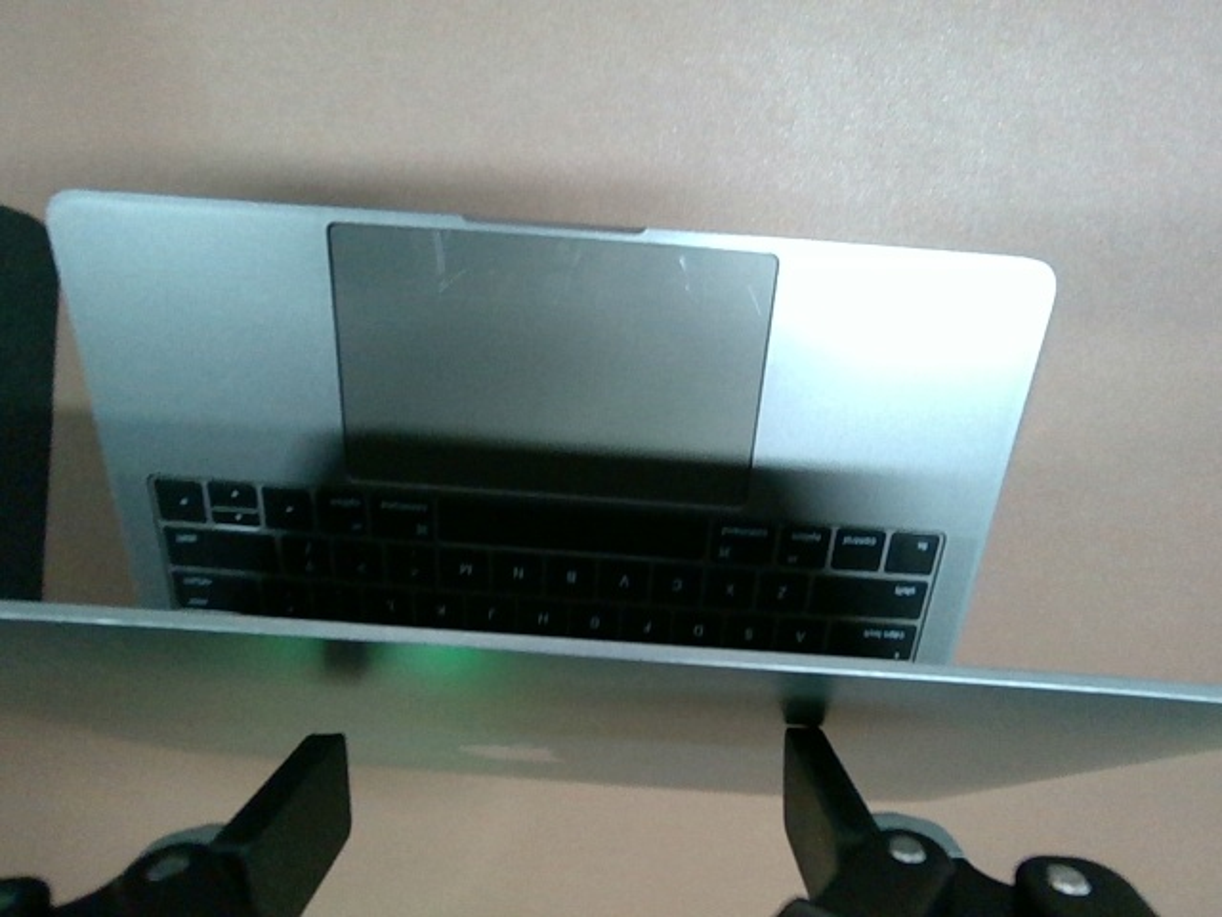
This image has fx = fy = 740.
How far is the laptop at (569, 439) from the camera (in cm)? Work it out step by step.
Physical size ~ 30.2 cm
Edge pixels: (94, 407), (1005, 470)
Size in the image = sqrt((1005 - 94)**2 + (470 - 407)**2) = 913 px
Distance from the camera = focal length * physical size / size in the image = 740 * 30.2 / 913 = 24.5 cm
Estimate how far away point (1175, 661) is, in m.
0.275
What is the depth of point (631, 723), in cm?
16.4
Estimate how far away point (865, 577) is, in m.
0.259
